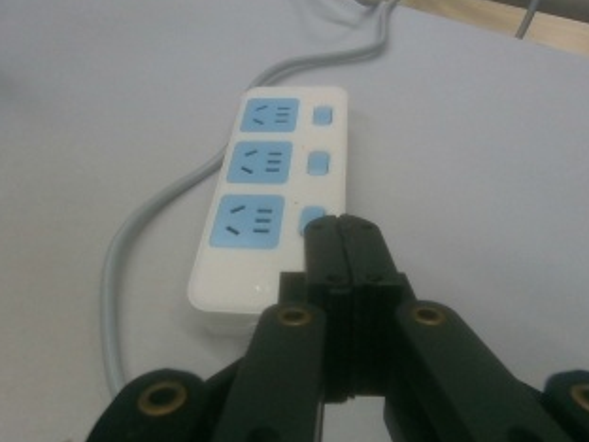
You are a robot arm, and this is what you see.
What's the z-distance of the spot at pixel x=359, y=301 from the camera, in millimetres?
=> approx. 81mm
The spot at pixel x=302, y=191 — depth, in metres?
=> approx. 0.215m
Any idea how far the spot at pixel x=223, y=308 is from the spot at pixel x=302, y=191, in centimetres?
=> approx. 7.4cm
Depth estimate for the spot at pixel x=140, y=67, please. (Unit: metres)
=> approx. 0.354m
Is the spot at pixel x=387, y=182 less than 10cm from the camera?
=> no
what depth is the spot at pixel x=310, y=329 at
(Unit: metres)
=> approx. 0.070m
